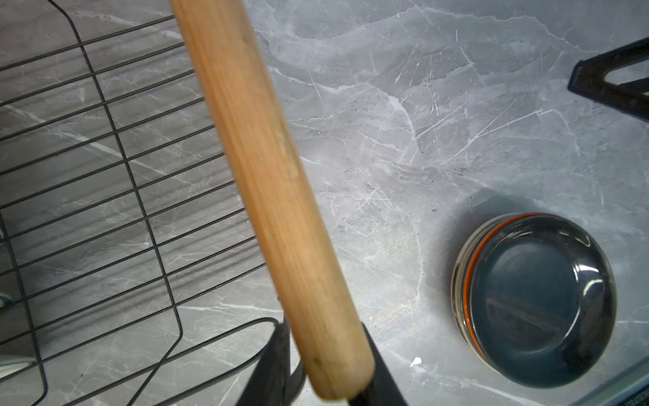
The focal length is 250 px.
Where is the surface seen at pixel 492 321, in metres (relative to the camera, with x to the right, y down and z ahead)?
(0.162, 0.106, 0.243)

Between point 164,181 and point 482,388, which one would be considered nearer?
point 164,181

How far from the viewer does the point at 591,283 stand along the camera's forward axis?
247 millimetres

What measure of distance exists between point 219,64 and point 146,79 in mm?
251

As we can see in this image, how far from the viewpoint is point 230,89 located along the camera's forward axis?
6.3 centimetres

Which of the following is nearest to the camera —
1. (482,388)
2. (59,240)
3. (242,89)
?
(242,89)

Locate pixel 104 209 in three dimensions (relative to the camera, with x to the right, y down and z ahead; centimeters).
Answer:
(-21.7, 0.6, 23.8)

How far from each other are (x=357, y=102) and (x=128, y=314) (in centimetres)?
30.7

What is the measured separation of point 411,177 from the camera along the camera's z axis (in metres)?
0.271

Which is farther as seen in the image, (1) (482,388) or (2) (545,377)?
(1) (482,388)

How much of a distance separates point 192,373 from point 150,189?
176 millimetres

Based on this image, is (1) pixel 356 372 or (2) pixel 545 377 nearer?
(1) pixel 356 372

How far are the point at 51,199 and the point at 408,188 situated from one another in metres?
0.360

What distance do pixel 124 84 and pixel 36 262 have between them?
0.596 ft

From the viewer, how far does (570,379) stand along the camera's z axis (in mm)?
239

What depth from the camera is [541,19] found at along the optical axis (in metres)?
0.290

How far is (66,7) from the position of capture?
0.237m

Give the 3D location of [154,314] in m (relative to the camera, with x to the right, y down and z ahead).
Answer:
(-0.168, 0.102, 0.242)

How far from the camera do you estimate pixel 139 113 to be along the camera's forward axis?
0.796ft

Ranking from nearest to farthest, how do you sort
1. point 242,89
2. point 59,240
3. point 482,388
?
point 242,89 → point 59,240 → point 482,388

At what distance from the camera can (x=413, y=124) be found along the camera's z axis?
27.2 cm

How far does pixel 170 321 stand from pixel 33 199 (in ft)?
0.560

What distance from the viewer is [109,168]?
0.785ft
